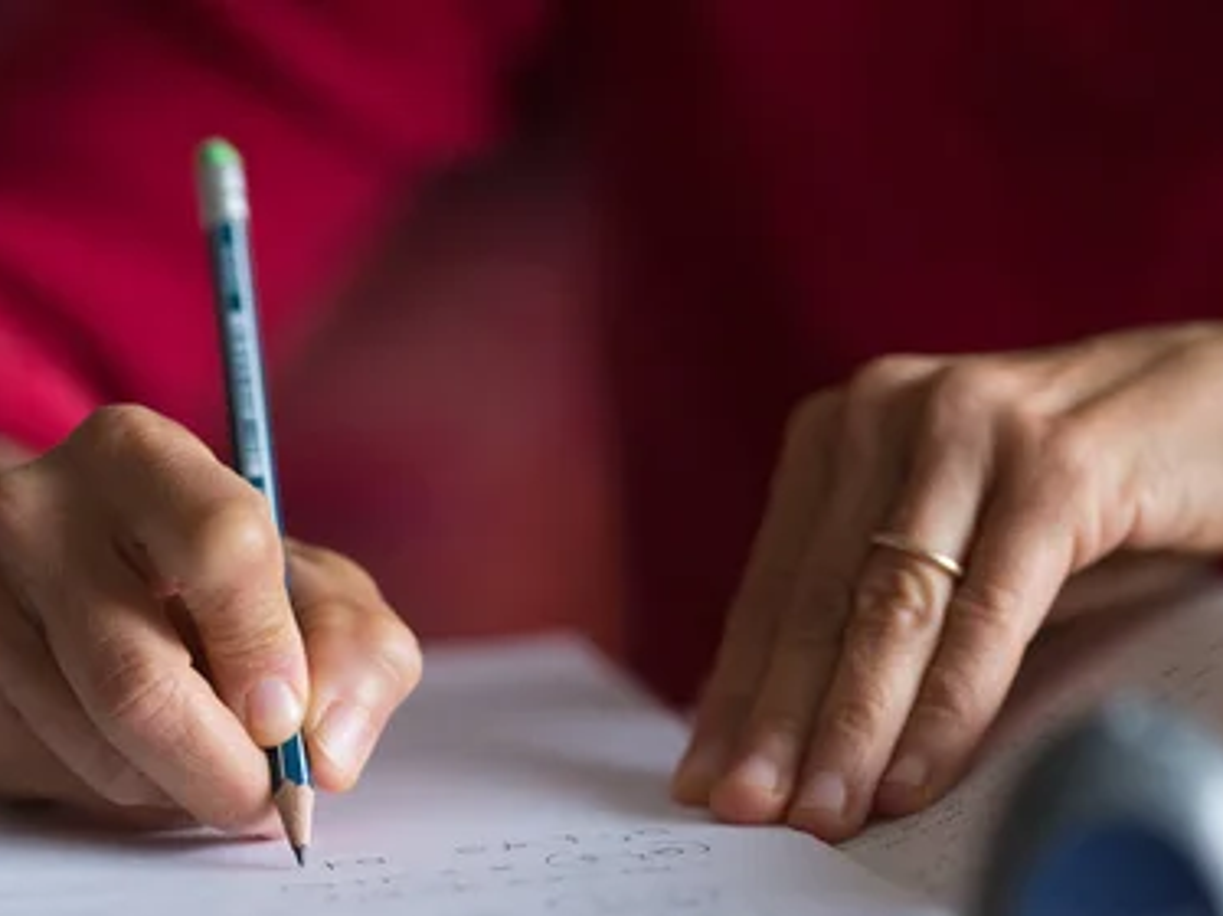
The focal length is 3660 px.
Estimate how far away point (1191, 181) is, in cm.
99.9
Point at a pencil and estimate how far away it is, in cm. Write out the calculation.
Location: (250, 413)
Edges: (217, 139), (302, 865)
Apparent span = sqrt((302 - 217)^2 + (865 - 139)^2) = 731 px
Physical span: about 15.7 cm
Distance from the camera = focal length * physical span / apparent span = 3660 * 15.7 / 731 = 78.6 cm
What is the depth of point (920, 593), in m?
0.777
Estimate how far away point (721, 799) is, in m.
0.760
